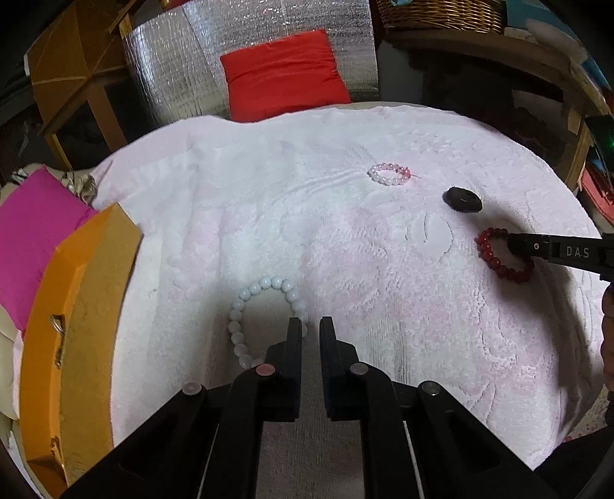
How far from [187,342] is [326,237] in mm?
143

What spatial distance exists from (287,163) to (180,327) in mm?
243

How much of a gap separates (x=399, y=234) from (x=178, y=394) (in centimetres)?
18.8

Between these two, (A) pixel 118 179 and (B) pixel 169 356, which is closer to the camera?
(B) pixel 169 356

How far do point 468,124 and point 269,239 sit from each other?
49.1cm

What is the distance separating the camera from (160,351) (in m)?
0.159

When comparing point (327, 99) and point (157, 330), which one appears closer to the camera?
point (157, 330)

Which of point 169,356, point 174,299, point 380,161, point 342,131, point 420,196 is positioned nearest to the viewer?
point 169,356

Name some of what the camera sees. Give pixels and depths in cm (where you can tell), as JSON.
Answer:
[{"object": "white bead bracelet", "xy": [246, 307]}, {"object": "red bracelet", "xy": [494, 261]}, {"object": "magenta sheet", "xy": [27, 230]}, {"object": "small pink bead bracelet", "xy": [388, 175]}, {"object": "orange box", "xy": [73, 319]}, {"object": "pale pink towel", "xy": [307, 215], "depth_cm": 21.9}]

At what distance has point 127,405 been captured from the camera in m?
0.130

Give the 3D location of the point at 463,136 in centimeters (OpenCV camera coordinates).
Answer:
(28.6, -23.2, 31.1)

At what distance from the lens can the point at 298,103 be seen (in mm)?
615

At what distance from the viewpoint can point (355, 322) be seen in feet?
0.488

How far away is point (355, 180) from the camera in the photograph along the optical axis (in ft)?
0.804

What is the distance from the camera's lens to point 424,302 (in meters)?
0.146

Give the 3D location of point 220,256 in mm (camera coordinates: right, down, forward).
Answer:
(-80, -6, 209)

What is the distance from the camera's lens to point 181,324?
0.565 ft

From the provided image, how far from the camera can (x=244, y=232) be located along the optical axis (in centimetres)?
22.1
